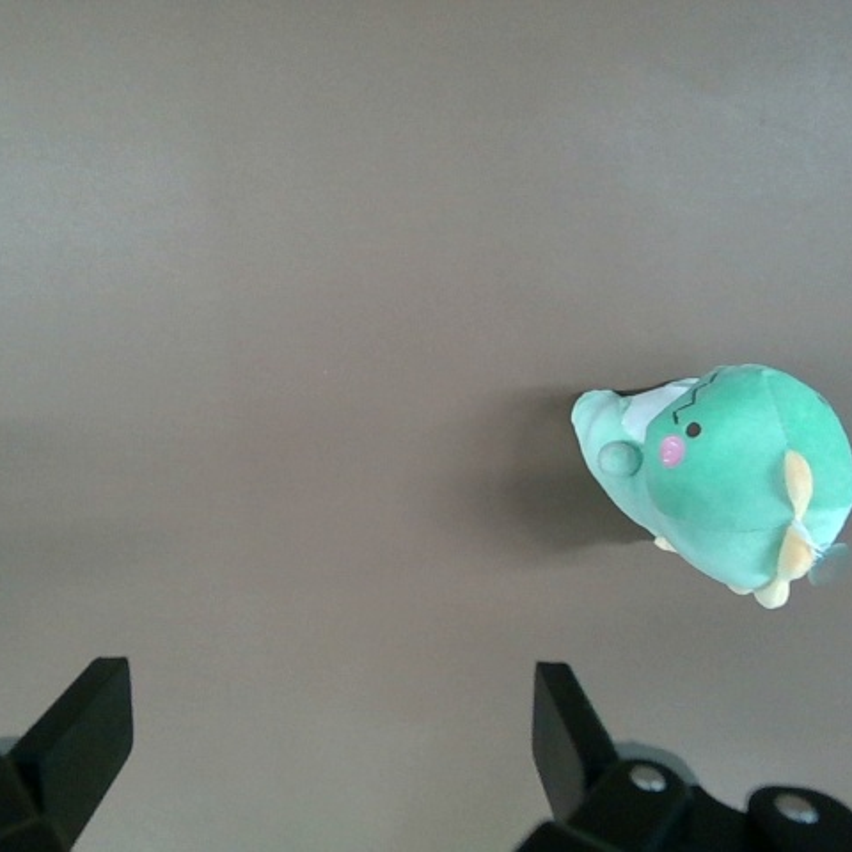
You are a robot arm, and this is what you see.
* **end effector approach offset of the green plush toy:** 18.9 cm
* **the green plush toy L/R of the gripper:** right
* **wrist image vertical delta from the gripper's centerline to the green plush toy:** 2.1 cm up
